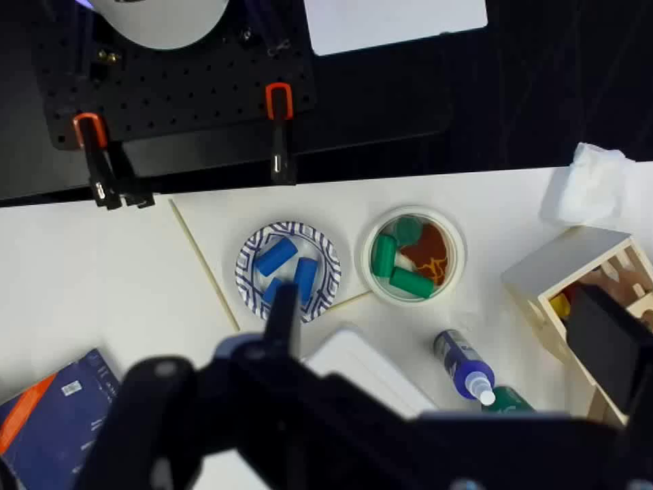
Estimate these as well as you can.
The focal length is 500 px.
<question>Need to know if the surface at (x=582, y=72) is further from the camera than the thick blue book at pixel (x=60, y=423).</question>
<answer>yep</answer>
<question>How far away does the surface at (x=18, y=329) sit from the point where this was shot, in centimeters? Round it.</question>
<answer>76</answer>
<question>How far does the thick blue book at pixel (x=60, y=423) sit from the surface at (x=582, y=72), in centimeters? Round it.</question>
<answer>164</answer>
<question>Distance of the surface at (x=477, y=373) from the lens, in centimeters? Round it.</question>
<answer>64</answer>
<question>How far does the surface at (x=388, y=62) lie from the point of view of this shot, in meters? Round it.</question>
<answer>0.58</answer>
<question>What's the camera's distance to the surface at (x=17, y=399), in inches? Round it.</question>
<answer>29</answer>
